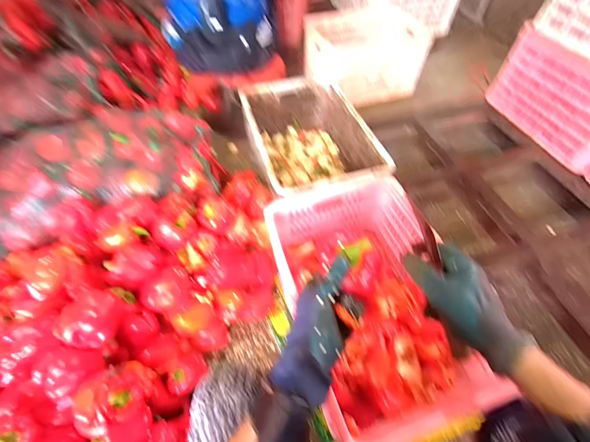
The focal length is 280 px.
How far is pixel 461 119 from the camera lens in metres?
1.291

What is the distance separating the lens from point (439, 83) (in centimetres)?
142.7

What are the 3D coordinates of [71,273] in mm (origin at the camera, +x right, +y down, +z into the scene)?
(-460, 108, 582)

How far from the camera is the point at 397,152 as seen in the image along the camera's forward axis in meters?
1.252

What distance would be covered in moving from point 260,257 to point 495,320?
0.619 metres

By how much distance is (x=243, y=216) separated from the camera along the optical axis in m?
0.769

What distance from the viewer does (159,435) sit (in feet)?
1.839

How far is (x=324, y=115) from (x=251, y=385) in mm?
1041

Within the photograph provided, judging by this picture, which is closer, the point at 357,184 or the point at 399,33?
the point at 357,184

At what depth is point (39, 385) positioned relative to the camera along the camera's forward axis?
20.45 inches

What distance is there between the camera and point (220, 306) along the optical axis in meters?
0.716

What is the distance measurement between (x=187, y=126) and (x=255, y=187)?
11.77 inches

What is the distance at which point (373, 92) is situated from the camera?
140.5 cm

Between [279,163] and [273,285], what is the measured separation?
500 millimetres

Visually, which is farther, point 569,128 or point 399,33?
point 399,33

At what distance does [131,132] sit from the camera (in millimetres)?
881

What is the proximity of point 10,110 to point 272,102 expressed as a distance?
42.52 inches

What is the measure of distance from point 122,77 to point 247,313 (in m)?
1.139

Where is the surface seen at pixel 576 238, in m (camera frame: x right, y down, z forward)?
(0.944, 0.059, 0.952)

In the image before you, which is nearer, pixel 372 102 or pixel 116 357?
pixel 116 357

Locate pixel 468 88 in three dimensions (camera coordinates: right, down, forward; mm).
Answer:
(825, -629, 1348)

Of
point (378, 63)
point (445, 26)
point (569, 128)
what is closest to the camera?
point (569, 128)

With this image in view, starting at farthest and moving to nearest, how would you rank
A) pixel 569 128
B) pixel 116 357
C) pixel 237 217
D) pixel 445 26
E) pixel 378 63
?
pixel 445 26
pixel 378 63
pixel 569 128
pixel 237 217
pixel 116 357
